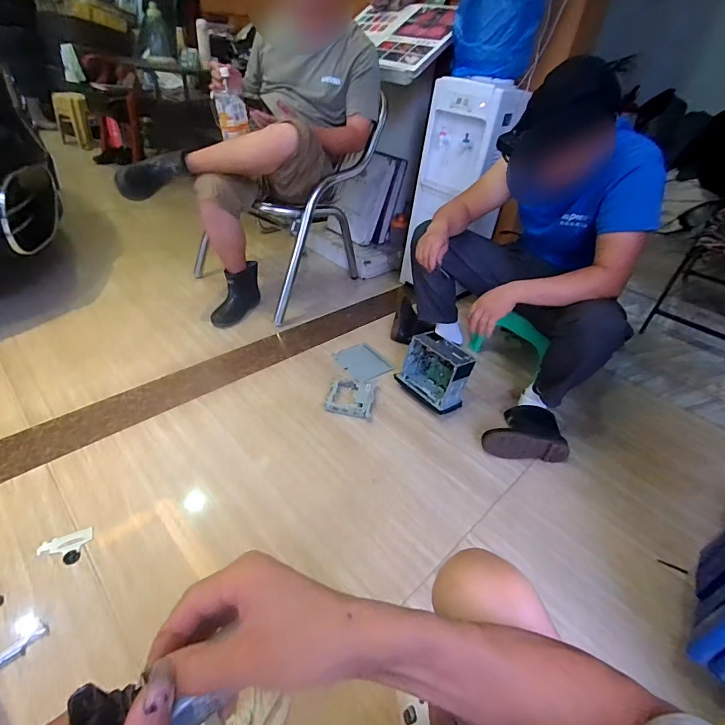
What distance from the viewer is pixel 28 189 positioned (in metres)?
1.365

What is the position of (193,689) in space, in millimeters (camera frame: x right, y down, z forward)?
(-96, 187, 234)

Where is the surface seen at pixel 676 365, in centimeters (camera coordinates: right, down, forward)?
(95.7, 1.0, 124.7)

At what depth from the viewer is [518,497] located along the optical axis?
1.047 metres

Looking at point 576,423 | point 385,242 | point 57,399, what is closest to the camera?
point 57,399

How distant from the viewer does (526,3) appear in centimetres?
113.7

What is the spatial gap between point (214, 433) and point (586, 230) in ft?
3.491

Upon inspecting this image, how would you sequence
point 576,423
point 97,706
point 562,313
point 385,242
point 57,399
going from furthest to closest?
point 385,242, point 576,423, point 57,399, point 562,313, point 97,706

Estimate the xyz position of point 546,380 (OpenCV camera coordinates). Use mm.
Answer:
(490, 48, 1092)

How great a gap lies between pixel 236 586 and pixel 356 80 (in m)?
1.515

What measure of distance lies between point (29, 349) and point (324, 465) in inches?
41.78

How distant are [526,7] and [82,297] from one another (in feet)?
5.704

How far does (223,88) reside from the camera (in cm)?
126.7

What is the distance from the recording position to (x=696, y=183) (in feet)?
5.125

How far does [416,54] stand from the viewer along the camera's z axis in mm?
1379

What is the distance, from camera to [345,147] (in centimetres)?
132.9

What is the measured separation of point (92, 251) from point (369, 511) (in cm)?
165.0

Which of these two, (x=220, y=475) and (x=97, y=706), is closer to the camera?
(x=97, y=706)

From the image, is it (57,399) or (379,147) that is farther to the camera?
(379,147)

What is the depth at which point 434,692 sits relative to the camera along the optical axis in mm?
268

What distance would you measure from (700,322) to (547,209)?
0.770 m

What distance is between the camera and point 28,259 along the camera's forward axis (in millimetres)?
1456

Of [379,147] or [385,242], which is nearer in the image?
[379,147]
